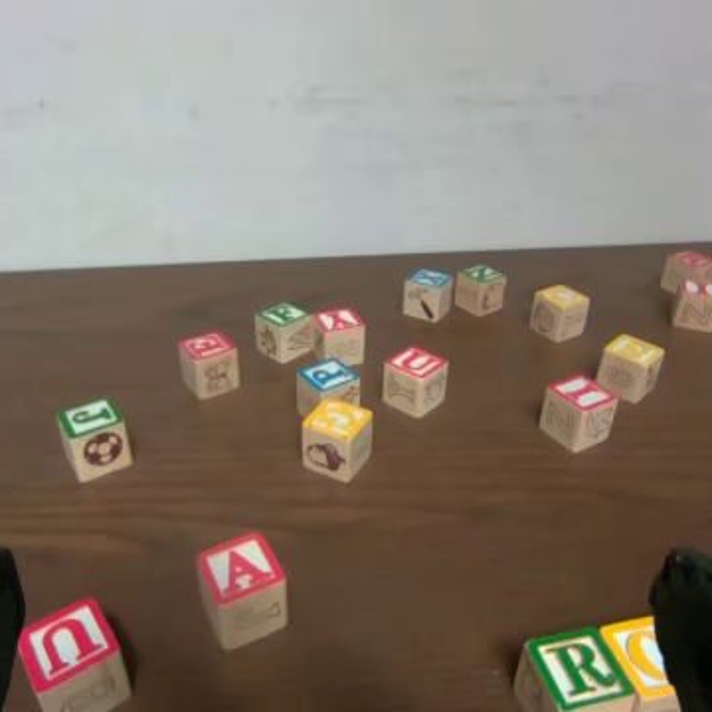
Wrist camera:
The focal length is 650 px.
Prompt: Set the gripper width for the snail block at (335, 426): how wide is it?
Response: 3.8 centimetres

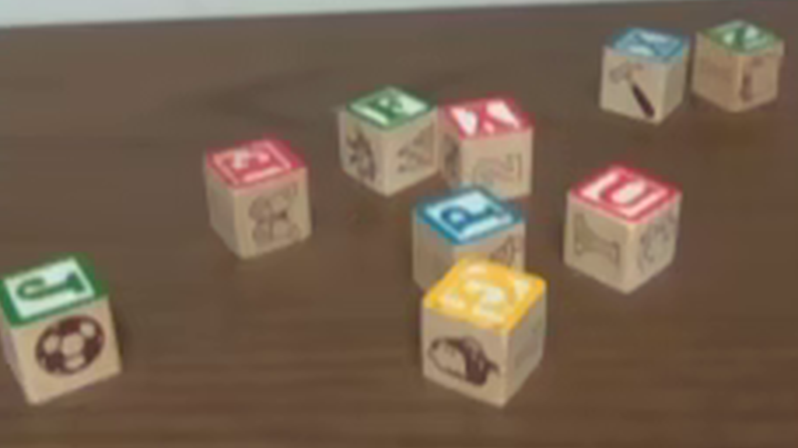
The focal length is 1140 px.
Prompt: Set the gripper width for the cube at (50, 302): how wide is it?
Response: 3.1 centimetres

